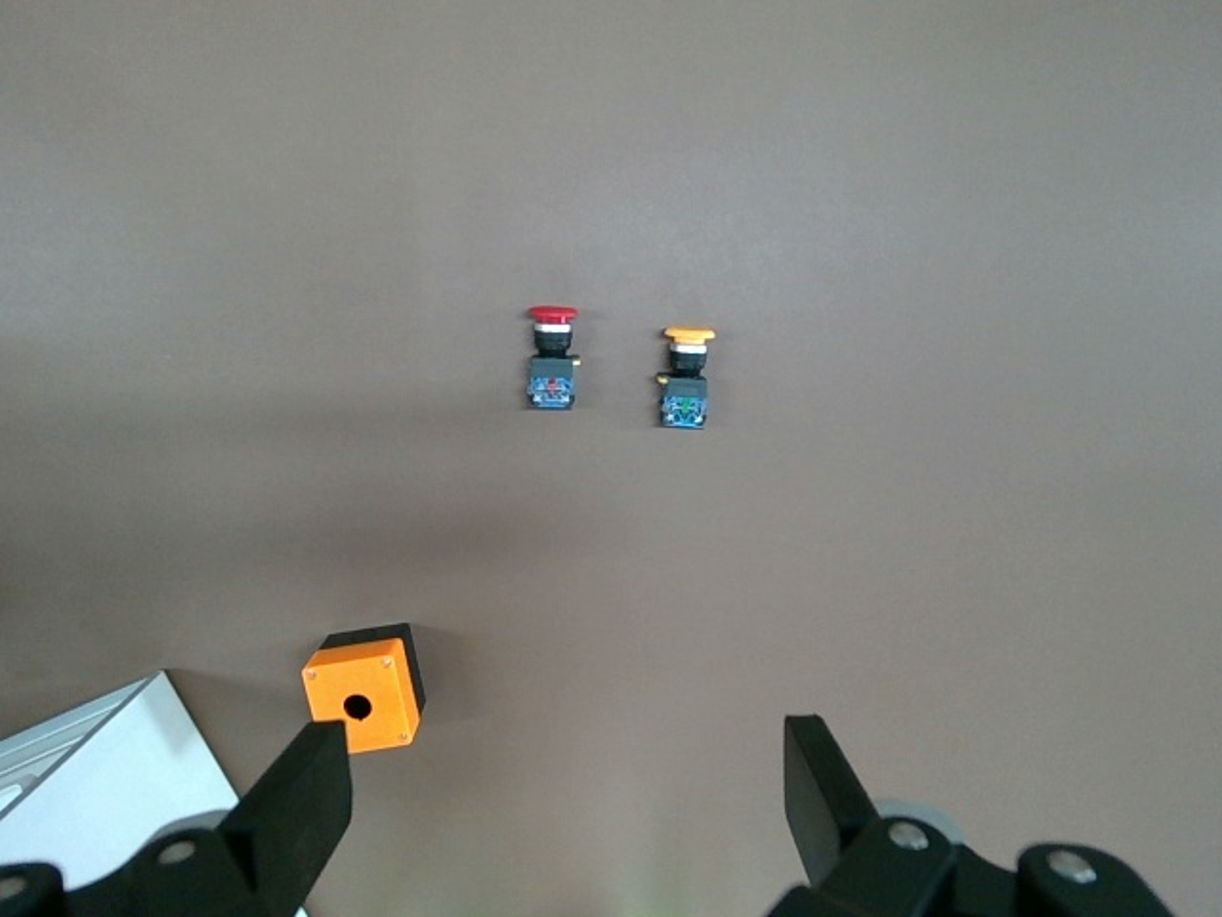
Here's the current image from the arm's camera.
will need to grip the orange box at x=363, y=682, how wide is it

8.8cm

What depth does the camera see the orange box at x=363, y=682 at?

57.0cm

